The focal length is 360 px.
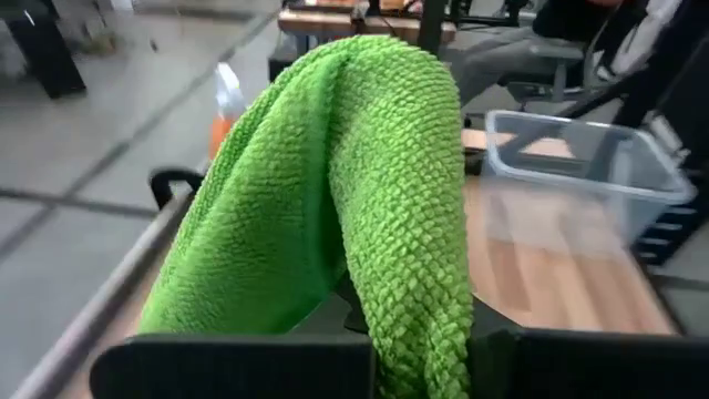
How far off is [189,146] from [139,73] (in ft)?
4.670

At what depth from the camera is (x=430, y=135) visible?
0.083 meters

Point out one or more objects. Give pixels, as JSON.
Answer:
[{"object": "green towel", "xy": [355, 188]}, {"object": "clear plastic basket", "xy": [576, 150]}]

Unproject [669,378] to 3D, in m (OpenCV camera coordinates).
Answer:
(0.032, 0.018, 0.036)

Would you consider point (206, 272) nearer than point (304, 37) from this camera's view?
Yes

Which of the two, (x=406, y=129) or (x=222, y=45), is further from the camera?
(x=222, y=45)

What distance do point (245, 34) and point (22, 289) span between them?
3437mm

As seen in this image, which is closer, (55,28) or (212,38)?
(55,28)

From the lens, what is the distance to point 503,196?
0.529 m

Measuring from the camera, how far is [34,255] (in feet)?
5.294

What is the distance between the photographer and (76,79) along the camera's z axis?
2.780 m

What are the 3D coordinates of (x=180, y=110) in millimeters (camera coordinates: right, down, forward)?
(-1343, -700, 2710)

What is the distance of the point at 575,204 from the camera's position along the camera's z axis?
0.497 m

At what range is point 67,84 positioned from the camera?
276.4cm

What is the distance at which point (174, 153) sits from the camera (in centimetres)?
228.3

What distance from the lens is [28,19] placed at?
2.434 metres

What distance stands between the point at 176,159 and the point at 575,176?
2202 millimetres

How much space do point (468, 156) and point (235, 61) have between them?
3309 millimetres
